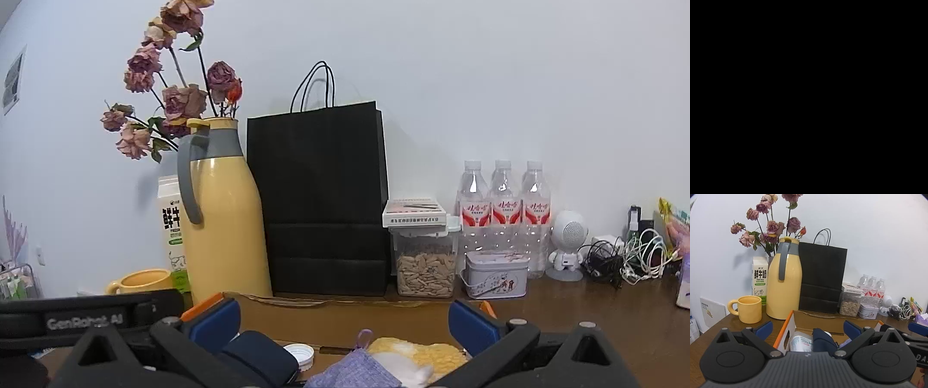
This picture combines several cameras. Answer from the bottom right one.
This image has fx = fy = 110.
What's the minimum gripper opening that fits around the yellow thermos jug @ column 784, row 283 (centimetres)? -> 13.2 cm
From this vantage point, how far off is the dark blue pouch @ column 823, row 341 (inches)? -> 8.9 in
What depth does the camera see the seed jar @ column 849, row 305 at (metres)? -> 0.530 m
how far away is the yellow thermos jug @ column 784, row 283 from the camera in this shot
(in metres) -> 0.386 m
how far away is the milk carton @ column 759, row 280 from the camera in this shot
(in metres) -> 0.479 m
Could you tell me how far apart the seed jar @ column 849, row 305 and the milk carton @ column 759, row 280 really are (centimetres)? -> 45.4 cm
